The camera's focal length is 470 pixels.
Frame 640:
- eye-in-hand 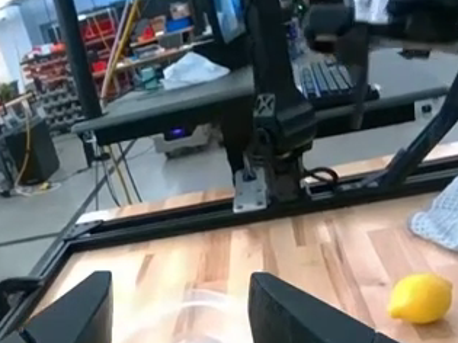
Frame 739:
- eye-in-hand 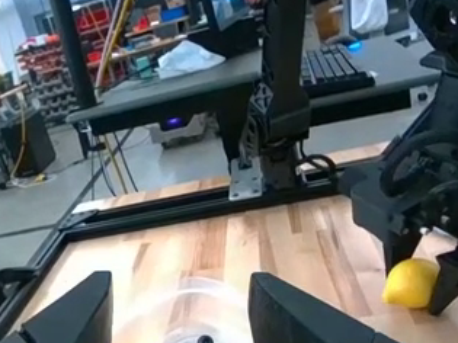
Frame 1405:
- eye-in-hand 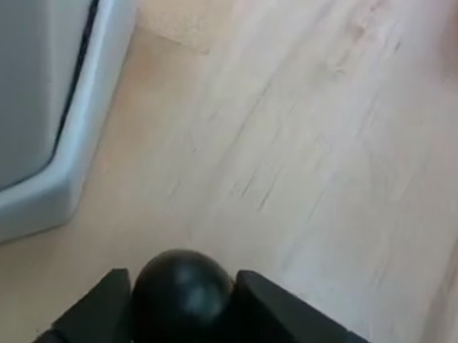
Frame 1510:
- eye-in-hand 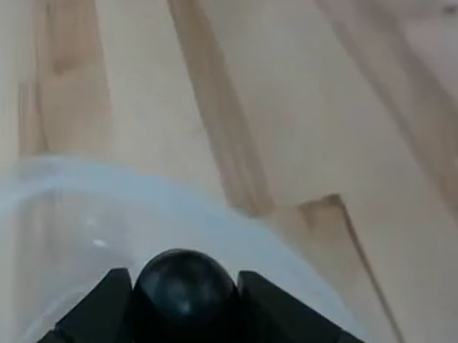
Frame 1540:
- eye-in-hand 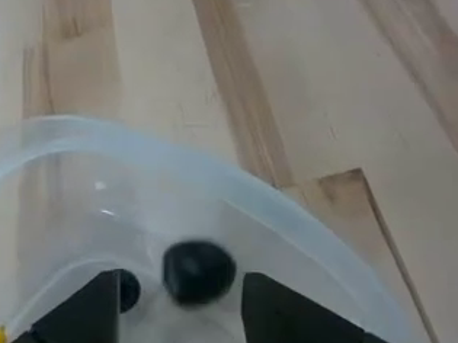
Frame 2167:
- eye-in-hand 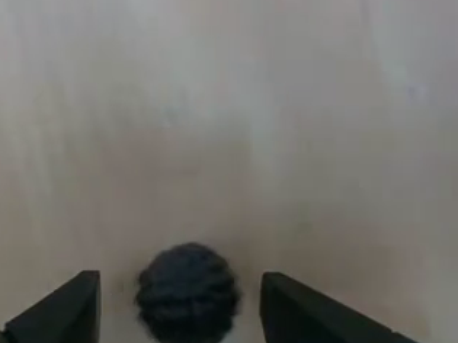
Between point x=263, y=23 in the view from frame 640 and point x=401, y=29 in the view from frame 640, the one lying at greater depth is point x=263, y=23 in the view from frame 640.
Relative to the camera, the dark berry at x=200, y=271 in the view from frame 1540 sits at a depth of 6.2in.
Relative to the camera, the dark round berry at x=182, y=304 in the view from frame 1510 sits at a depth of 3.5in.
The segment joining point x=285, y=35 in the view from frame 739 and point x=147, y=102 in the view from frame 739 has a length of 22.4in.
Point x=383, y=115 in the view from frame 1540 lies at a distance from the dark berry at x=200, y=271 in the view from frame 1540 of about 3.9in.
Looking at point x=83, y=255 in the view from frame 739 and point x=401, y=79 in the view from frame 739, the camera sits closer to point x=83, y=255 in the view from frame 739.
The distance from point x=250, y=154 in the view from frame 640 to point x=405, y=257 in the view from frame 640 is 10.5in.
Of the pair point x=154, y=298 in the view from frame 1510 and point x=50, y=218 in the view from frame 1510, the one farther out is point x=50, y=218 in the view from frame 1510.
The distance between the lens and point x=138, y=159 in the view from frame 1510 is 8.9in.
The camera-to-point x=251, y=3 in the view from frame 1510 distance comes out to 10.7in.
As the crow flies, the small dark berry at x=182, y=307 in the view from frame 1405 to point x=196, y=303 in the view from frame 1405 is 0.1in.
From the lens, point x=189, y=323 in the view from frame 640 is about 20.2in away.
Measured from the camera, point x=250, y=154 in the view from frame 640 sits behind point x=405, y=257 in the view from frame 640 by 6.7in.
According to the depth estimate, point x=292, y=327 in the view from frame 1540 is 3.1in from the camera.
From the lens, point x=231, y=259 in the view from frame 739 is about 23.8in away.
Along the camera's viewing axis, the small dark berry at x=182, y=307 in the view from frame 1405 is 3.5in out.
